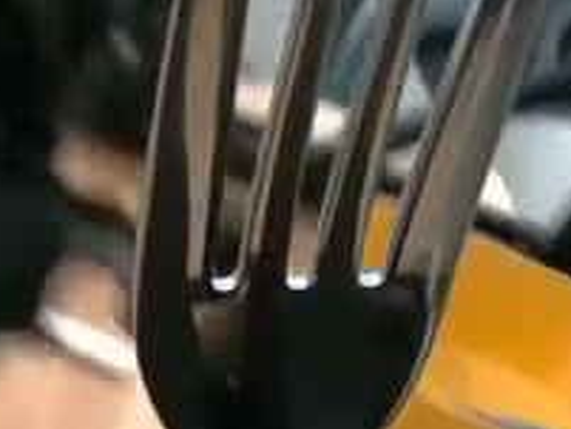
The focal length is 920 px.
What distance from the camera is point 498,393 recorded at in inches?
23.99

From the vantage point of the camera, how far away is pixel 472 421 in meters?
0.49

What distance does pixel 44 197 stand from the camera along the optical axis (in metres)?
0.25

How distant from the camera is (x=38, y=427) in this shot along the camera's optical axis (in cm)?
42.9

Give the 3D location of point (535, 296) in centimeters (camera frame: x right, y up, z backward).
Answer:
(15.8, -5.4, -60.5)

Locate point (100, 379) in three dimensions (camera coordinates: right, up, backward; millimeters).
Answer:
(-97, -86, -471)

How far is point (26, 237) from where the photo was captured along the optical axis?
0.24 m

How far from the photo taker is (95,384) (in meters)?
0.47

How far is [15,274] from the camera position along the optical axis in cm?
24.8

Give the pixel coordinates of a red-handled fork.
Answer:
(302, 126)

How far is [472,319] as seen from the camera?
0.62 metres
